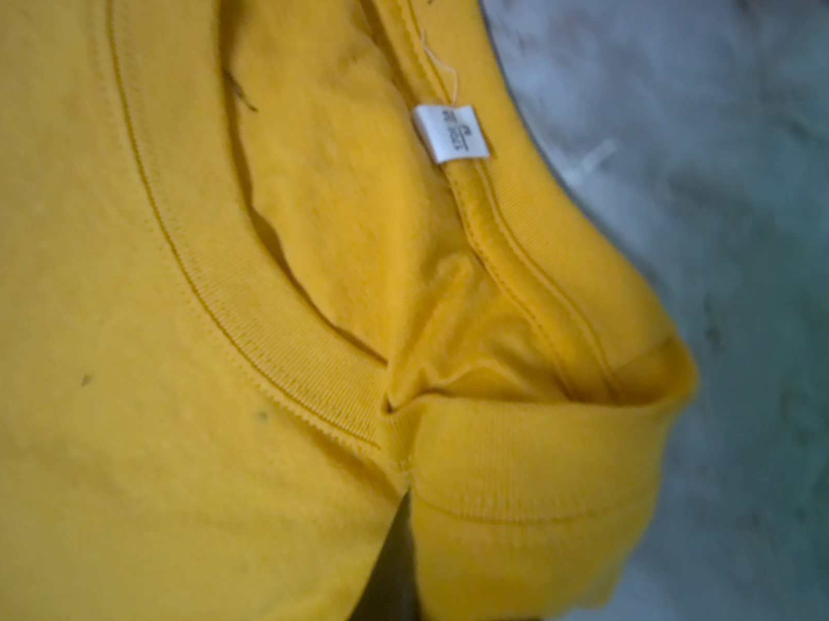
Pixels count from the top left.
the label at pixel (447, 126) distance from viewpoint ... 9 cm.
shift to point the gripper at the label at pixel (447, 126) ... Left 0 cm; up 9 cm.
